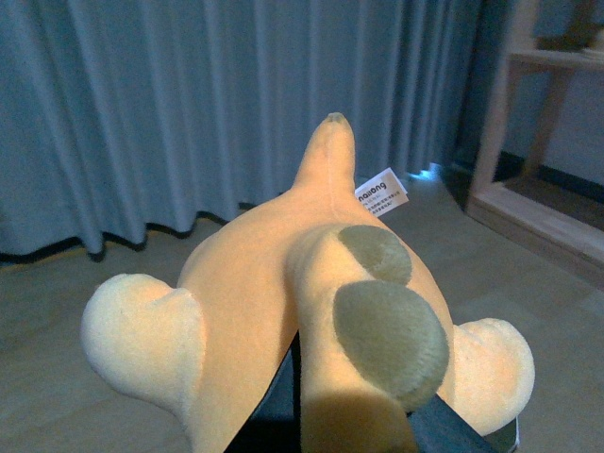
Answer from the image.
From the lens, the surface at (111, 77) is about 31.0 in away.
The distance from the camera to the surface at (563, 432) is 24.0 in.
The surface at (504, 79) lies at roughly 39.7 in from the camera.
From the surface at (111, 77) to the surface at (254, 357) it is 33.9 in.
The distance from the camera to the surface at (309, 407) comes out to 2.5 in.
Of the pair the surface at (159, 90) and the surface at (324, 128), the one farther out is the surface at (159, 90).
